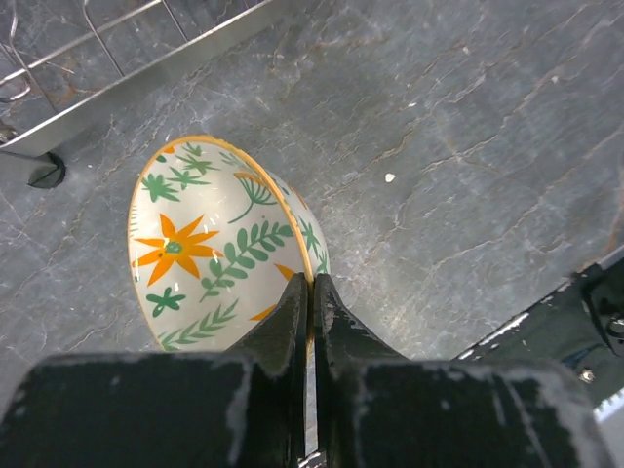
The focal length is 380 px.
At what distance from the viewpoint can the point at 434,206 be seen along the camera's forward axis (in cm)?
28.4

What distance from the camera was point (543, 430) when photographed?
0.031 m

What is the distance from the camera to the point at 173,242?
0.190 metres

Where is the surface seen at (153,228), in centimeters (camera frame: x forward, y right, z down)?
(18.7, -8.1, -0.2)

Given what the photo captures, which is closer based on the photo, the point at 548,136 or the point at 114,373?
the point at 114,373

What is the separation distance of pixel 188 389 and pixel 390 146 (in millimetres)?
260

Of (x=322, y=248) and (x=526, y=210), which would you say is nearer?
(x=322, y=248)

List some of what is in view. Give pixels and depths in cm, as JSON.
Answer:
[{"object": "floral bowl", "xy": [210, 240], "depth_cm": 18.9}]

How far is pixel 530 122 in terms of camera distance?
29.4cm

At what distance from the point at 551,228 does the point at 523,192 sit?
0.040m

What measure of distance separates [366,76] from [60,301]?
0.252 meters

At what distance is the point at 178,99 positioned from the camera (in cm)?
24.4

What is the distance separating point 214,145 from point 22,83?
0.163 m

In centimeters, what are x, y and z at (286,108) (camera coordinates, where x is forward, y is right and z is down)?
(25.7, -2.2, -8.4)

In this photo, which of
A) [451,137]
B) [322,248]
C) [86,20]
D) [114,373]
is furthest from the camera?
[451,137]

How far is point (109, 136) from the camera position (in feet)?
0.781

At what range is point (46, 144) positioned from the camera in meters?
0.180

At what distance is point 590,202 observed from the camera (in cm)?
31.0
